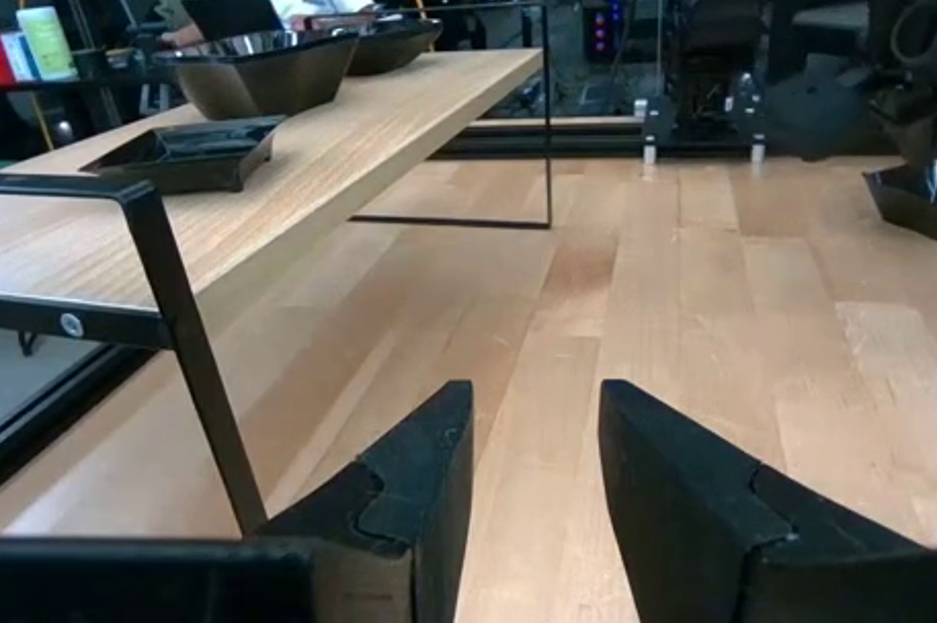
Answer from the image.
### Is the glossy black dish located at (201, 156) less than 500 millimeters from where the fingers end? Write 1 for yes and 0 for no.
1

